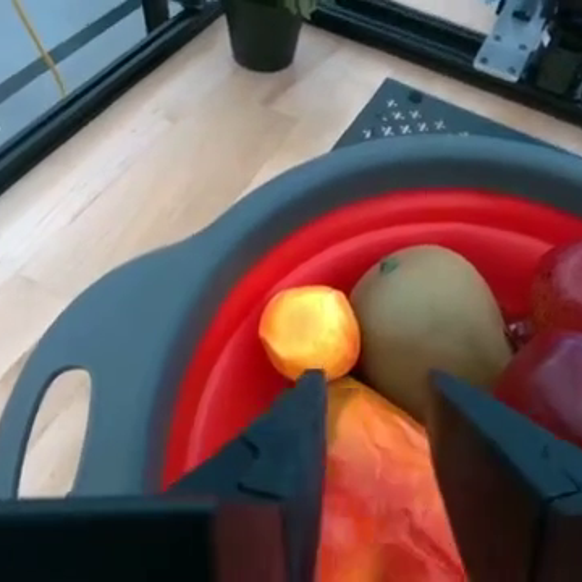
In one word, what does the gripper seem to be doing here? Grasping
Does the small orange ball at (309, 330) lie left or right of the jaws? Left
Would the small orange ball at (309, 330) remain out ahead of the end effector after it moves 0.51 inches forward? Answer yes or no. Yes
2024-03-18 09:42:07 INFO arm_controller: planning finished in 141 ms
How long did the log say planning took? 141 ms
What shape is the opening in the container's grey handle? It is a long, curved slot with rounded ends.
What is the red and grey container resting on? A light wooden surface
